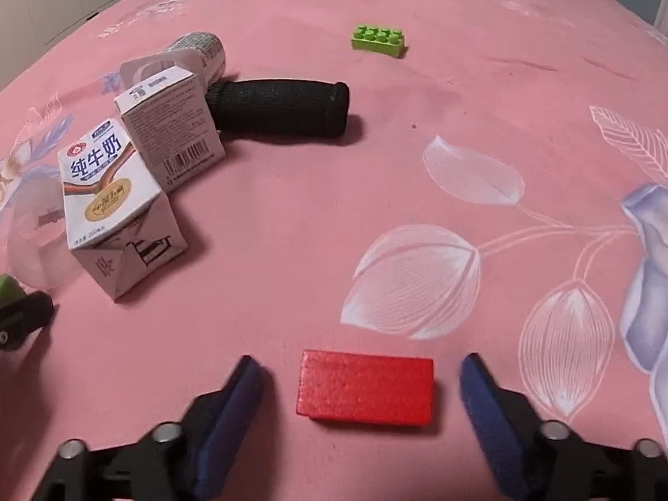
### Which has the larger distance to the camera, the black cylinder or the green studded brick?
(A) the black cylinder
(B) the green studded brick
(B)

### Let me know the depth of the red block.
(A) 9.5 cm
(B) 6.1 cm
(A)

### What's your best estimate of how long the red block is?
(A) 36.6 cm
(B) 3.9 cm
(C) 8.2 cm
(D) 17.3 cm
(B)

